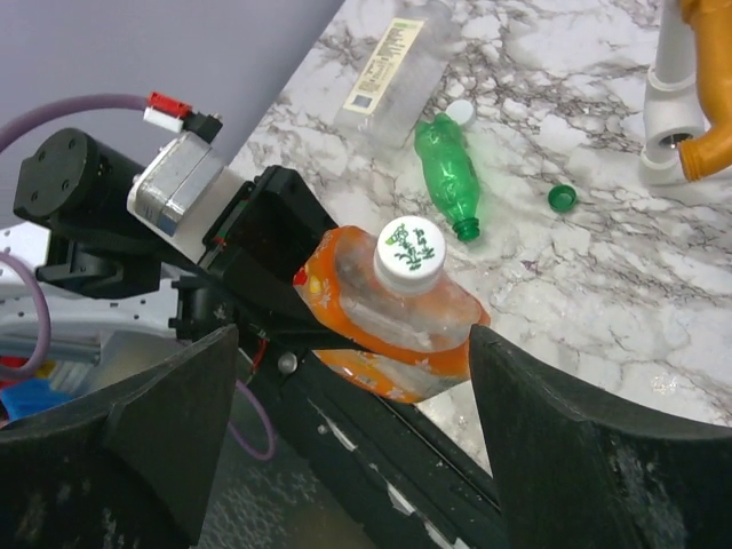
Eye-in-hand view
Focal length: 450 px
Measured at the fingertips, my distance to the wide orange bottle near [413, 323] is 8.0 cm.
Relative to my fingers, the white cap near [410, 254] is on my right.
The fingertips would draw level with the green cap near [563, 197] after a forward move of 31.2 cm.
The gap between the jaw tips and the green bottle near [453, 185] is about 40.4 cm.
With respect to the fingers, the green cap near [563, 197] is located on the right.
